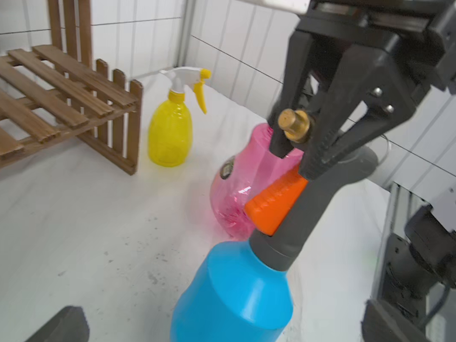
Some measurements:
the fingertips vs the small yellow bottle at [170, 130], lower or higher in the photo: lower
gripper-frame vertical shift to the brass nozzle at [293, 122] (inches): up by 0.8
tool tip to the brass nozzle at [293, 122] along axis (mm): 113
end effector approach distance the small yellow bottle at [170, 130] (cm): 41.0
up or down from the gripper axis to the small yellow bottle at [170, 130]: down
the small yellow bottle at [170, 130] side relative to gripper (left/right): left
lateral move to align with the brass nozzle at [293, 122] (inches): right by 2.1
